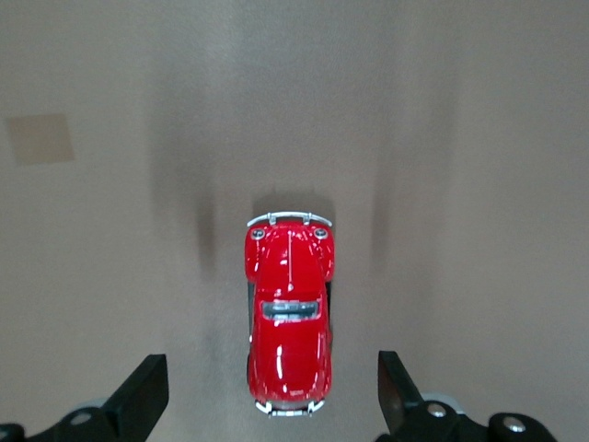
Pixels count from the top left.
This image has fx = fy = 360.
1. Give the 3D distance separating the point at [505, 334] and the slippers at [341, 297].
Not in frame
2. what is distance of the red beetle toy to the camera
Approx. 165 mm
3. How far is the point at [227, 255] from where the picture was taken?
Approx. 190 mm
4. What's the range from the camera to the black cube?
No black cube in view
